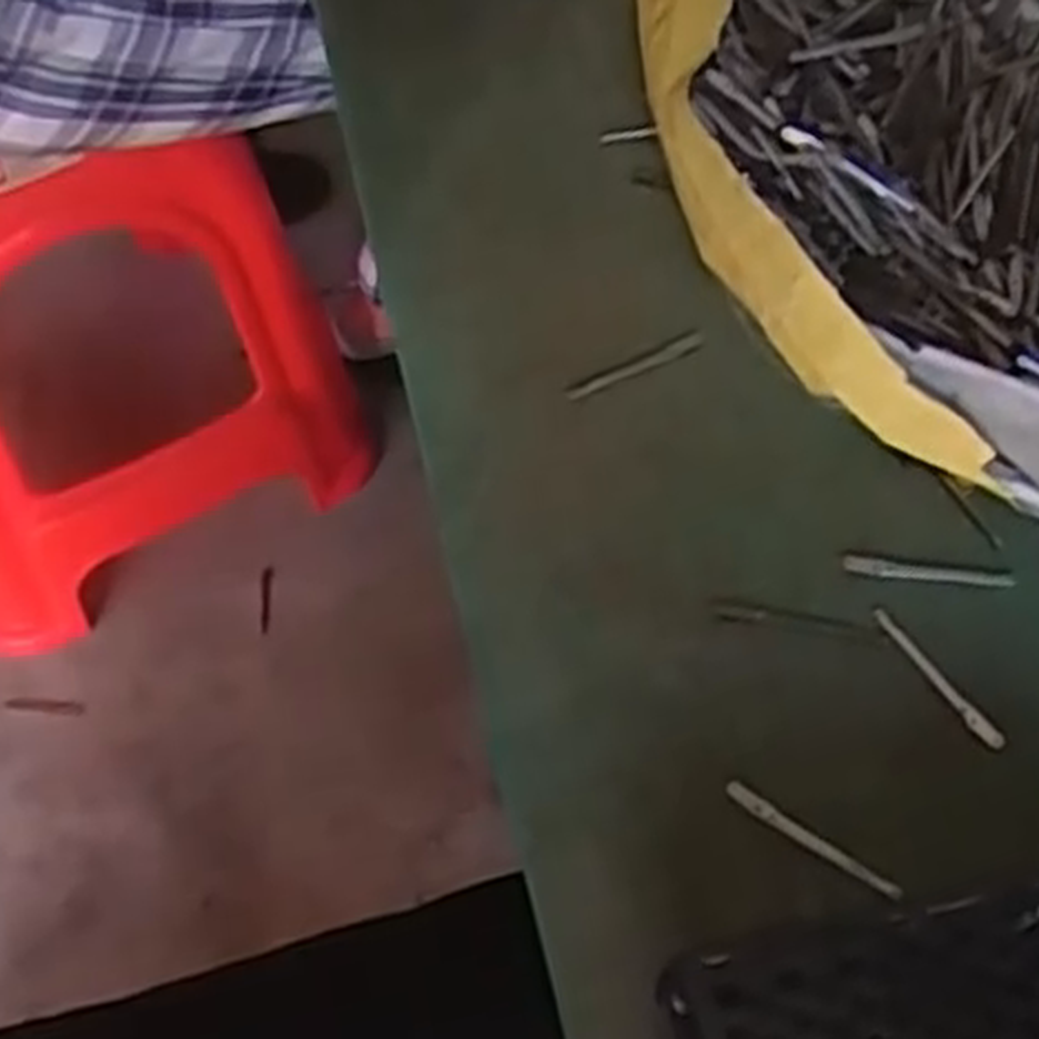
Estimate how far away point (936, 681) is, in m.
0.499
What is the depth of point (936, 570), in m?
0.524
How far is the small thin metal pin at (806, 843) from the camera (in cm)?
46.6
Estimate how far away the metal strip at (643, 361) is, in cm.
58.1
